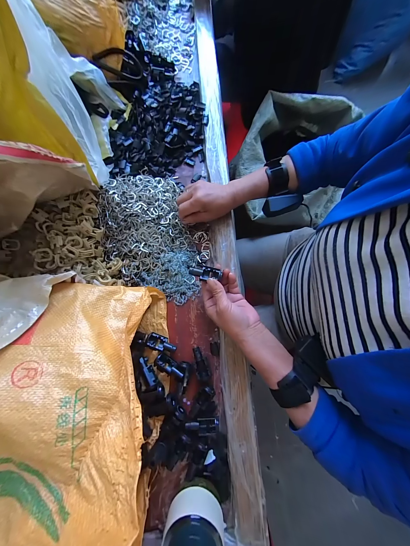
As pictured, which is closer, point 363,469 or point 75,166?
point 363,469

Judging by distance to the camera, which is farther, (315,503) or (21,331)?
(315,503)

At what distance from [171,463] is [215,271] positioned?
0.991 feet

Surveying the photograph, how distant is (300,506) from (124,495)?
126.2 centimetres

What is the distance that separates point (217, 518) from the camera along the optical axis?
271 mm

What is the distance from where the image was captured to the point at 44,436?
203 millimetres

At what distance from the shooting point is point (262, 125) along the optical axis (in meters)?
0.522

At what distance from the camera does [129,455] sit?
0.200 metres

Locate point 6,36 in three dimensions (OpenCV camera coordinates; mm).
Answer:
(-193, -230, 198)

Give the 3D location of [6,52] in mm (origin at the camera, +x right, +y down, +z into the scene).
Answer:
(-198, -221, 204)

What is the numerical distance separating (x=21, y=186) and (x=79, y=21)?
1.205ft

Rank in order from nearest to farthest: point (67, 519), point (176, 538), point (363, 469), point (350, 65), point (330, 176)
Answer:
1. point (67, 519)
2. point (363, 469)
3. point (176, 538)
4. point (330, 176)
5. point (350, 65)

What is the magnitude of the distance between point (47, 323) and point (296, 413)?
343 mm

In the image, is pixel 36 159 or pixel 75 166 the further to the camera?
pixel 75 166

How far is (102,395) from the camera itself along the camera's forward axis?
0.235m

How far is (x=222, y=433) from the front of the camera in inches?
13.18

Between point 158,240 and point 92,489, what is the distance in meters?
0.327

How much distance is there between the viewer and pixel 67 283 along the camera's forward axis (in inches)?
12.11

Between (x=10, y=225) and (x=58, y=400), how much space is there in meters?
0.300

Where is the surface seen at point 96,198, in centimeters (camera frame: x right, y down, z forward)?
(-20.7, -14.2, 38.8)

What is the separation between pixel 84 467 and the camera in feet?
0.686

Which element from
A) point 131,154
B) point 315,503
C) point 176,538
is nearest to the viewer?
point 176,538

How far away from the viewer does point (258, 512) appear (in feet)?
0.971
